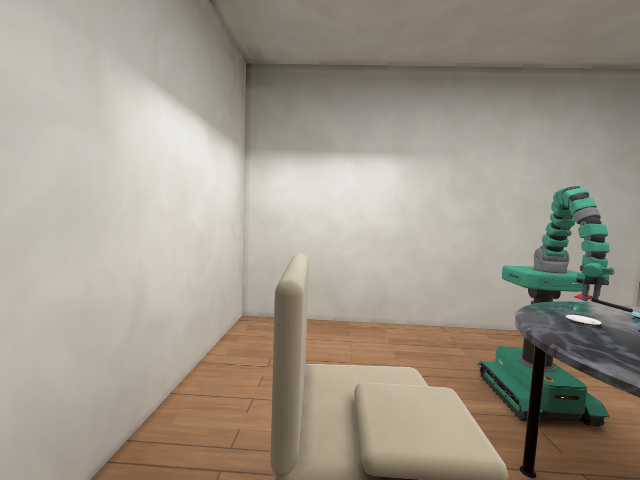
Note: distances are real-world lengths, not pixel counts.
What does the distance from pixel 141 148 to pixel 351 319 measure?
8.213 feet

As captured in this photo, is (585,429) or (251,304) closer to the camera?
(585,429)

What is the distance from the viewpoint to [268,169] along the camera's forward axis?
123.62 inches

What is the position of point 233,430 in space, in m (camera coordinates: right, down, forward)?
(-0.450, 0.991, 1.556)

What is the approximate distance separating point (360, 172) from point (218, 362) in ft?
7.143

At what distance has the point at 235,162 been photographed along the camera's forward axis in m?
2.867

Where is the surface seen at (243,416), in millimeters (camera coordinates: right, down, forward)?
(-426, 983, 1666)

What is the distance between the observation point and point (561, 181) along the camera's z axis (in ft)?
9.863

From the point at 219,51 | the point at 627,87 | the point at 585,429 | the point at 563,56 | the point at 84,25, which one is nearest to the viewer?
the point at 84,25

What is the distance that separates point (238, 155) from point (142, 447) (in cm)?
237.3

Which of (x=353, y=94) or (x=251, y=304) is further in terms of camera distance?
(x=251, y=304)

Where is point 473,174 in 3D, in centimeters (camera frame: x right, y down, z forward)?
(156.2, -66.6, 304.2)

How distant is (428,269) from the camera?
3.144 m

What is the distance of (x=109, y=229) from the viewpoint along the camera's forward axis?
4.248 feet

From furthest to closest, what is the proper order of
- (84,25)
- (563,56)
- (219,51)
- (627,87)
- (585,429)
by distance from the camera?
1. (627,87)
2. (563,56)
3. (219,51)
4. (585,429)
5. (84,25)

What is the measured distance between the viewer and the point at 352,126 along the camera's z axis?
3.062 m

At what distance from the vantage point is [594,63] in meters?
2.815

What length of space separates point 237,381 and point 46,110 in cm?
174.8

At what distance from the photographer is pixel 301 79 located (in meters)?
3.049

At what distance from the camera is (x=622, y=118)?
293.0cm

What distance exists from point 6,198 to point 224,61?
2115mm

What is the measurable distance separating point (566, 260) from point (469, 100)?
1944 mm

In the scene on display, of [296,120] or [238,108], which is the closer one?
[238,108]
